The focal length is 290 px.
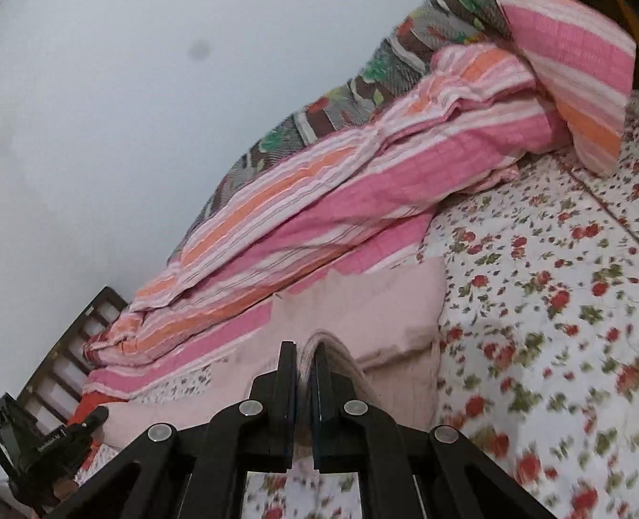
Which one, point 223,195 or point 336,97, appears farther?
point 223,195

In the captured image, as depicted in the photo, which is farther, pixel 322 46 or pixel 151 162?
pixel 151 162

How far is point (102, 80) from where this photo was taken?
68.6 centimetres

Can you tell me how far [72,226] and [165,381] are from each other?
944 millimetres

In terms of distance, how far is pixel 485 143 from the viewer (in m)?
0.364

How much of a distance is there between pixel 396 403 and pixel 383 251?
0.879ft

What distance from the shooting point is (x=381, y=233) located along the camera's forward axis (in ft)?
1.604

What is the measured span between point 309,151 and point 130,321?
805 millimetres

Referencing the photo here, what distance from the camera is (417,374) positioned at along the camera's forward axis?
24.5cm

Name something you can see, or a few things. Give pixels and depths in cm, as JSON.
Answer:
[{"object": "dark slatted headboard", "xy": [75, 347], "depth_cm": 91.0}]

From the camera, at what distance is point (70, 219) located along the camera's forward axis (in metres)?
0.982

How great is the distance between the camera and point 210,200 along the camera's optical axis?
2.271ft

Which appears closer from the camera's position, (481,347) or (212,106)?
(481,347)

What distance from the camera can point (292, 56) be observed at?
589 mm

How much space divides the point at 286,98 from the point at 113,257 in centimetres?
101.0

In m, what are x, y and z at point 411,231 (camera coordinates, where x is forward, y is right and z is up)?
(0.452, 0.146, 0.046)

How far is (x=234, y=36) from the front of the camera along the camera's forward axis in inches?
22.42

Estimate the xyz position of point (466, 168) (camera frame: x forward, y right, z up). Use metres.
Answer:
(0.385, 0.219, 0.137)
